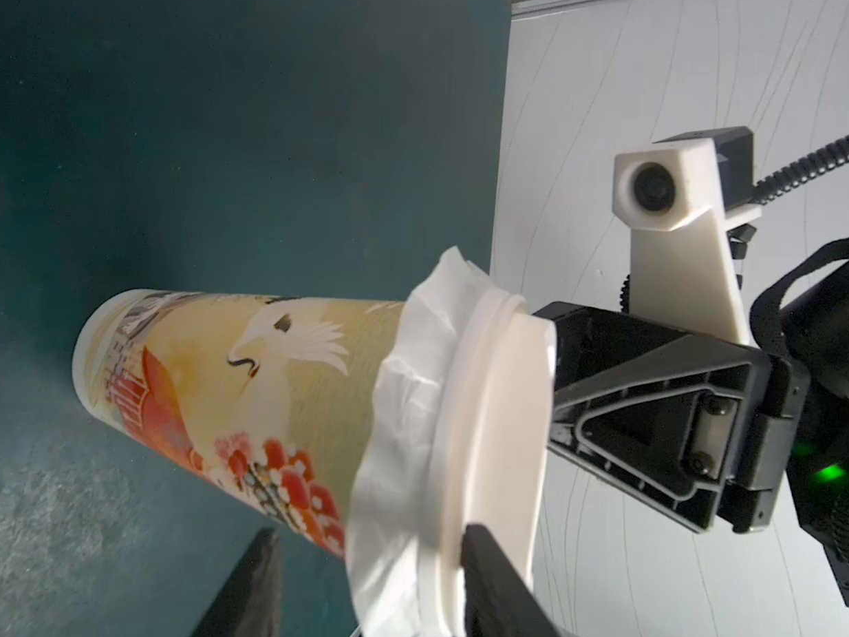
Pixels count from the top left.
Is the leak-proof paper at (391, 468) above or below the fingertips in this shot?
Above.
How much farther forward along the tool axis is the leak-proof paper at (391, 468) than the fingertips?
0.4 in.
